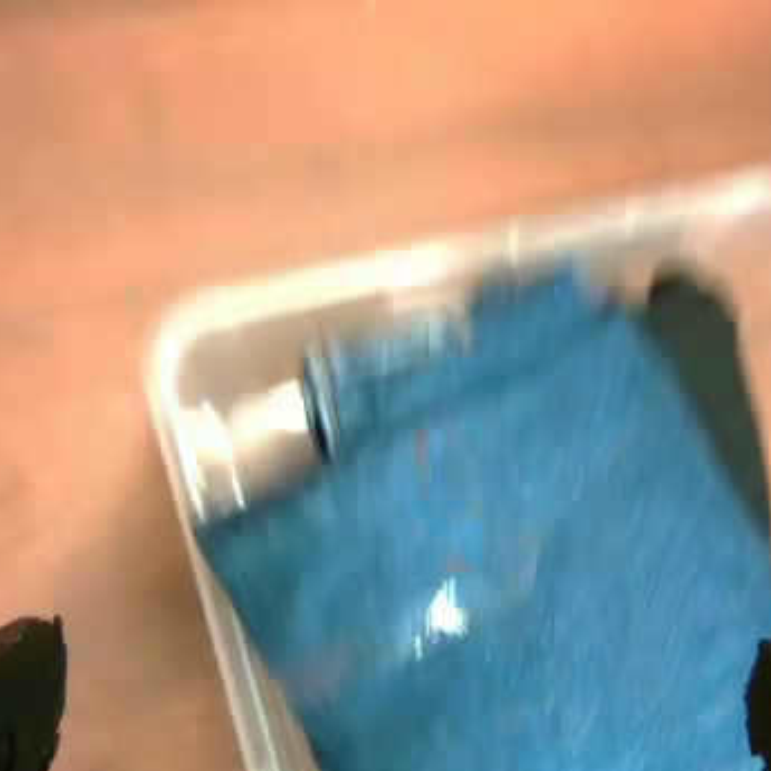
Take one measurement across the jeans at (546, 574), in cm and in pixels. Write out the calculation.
Real size ~ 16.8 cm
Endpoints: (292, 709), (731, 477)
Apparent size = sqrt((731 - 292)**2 + (709 - 477)**2) = 497 px
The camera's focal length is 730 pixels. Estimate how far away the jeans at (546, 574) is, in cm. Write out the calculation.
Depth = focal length * real size / apparent size = 730 * 16.8 / 497 = 24.7 cm
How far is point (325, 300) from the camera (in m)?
0.277
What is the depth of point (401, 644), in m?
0.229
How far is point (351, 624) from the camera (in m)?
0.229
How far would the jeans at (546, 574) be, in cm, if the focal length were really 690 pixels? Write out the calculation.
Depth = focal length * real size / apparent size = 690 * 16.8 / 497 = 23.3 cm
